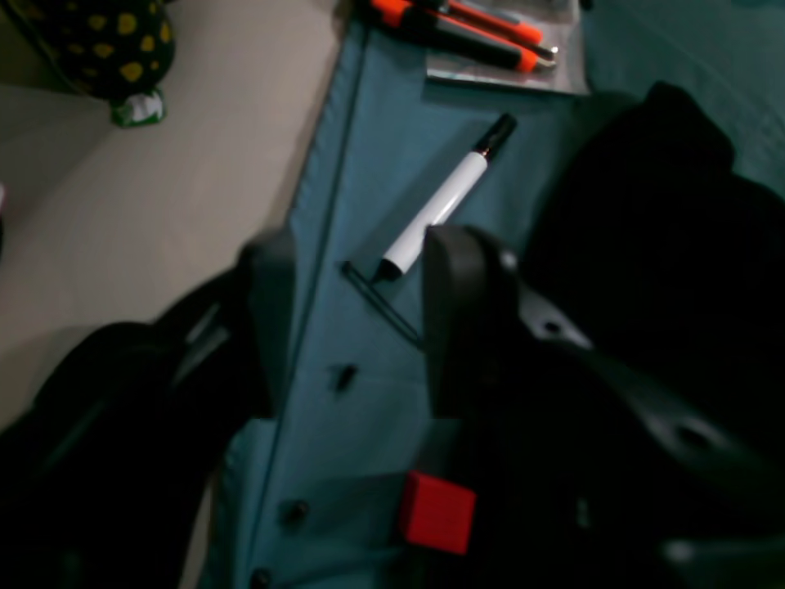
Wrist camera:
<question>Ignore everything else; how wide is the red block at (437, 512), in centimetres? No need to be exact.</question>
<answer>Approximately 4 centimetres</answer>
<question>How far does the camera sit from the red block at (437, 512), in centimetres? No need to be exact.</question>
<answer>Approximately 22 centimetres</answer>
